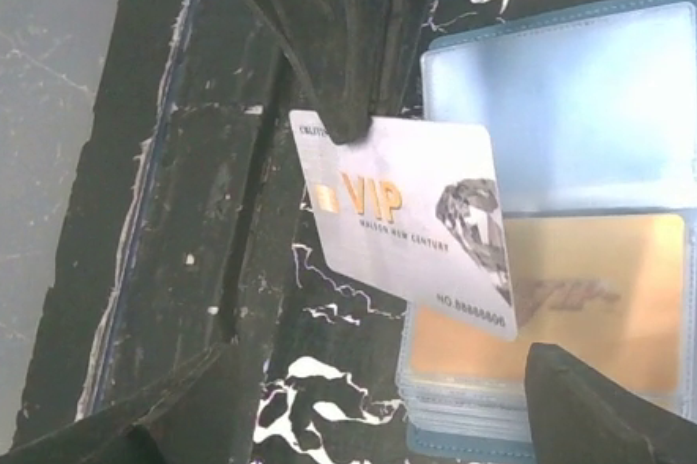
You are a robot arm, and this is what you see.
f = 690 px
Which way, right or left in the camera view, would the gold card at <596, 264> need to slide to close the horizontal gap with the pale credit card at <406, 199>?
left
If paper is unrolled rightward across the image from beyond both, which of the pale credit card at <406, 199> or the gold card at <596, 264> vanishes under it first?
the pale credit card
